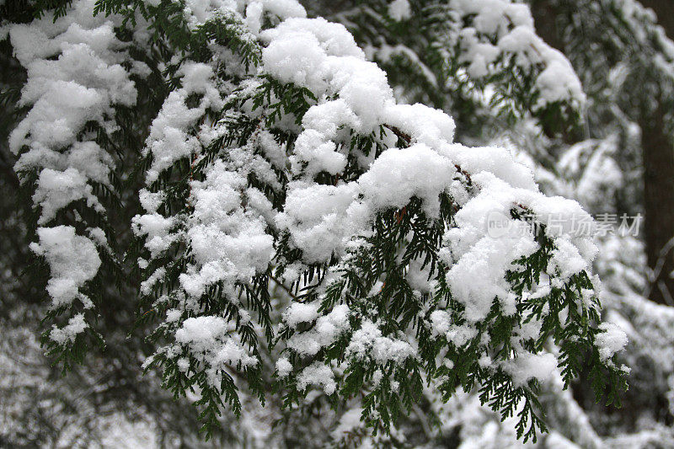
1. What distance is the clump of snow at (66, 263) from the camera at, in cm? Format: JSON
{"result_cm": 62.1}
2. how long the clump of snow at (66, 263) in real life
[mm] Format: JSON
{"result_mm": 85}
